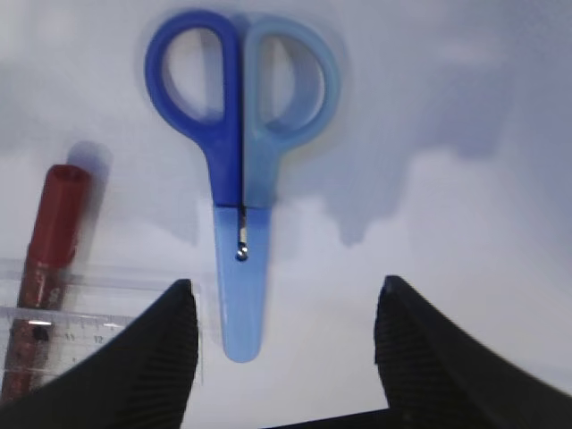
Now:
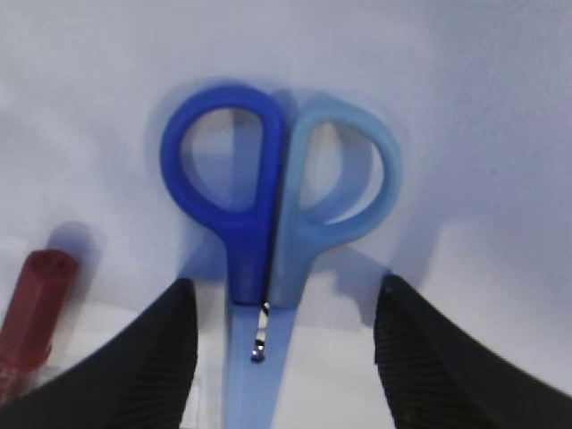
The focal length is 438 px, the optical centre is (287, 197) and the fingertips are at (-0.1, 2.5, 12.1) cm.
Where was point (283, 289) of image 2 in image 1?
[255, 192]
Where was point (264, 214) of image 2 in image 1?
[232, 125]
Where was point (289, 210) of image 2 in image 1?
[250, 119]
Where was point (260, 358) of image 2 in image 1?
[244, 258]
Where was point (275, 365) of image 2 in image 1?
[258, 263]
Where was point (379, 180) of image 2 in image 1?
[322, 88]
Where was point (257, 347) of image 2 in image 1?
[241, 248]
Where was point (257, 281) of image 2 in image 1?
[234, 185]
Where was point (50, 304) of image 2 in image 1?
[70, 212]
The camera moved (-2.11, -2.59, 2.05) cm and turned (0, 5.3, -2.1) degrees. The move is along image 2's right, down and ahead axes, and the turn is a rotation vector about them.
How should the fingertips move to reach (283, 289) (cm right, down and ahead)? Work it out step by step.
Match in image 1: (255, 192)
Lens distortion: small
Without the rotation = (255, 192) rotated by (0, -5.3, 2.1) degrees = (214, 190)
Parallax in y = 190 - 289 = -99 px
Pixels from centre = 190 - 197 = -7 px
Depth = (focal length * move down - pixels from centre * move ahead) / parallax = (438 * (-2.59) - (-7) * 2.05) / (-99) = (-1134.42 - (-14.35)) / (-99) = -1120.07 / (-99) = 11.3 cm
Right of the camera = (x - centre x) * depth / focal length = (283 - 287) * 11.3 / 438 = -0.1 cm
Down from the camera = (y - centre y) * depth / focal length = (289 - 197) * 11.3 / 438 = 2.4 cm
From the fingertips = (right, down, depth) - fingertips = (-0.1, 2.4, 11.3) - (-0.1, 2.5, 12.1) = (0.0, -0.1, -0.8) cm
Between the fingers? yes
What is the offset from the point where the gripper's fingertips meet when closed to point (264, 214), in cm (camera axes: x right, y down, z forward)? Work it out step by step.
Match in image 1: (232, 125)
Lens distortion: small
Without the rotation = (232, 125) rotated by (0, -5.3, 2.1) degrees = (193, 121)
Parallax in y = 121 - 214 = -93 px
Pixels from centre = 121 - 197 = -76 px
Depth = (focal length * move down - pixels from centre * move ahead) / parallax = (438 * (-2.59) - (-76) * 2.05) / (-93) = (-1134.42 - (-155.8)) / (-93) = -978.62 / (-93) = 10.5 cm
Right of the camera = (x - centre x) * depth / focal length = (264 - 287) * 10.5 / 438 = -0.6 cm
Down from the camera = (y - centre y) * depth / focal length = (214 - 197) * 10.5 / 438 = 0.4 cm
From the fingertips = (right, down, depth) - fingertips = (-0.6, 0.4, 10.5) - (-0.1, 2.5, 12.1) = (-0.5, -2.1, -1.6) cm
Between the fingers? no
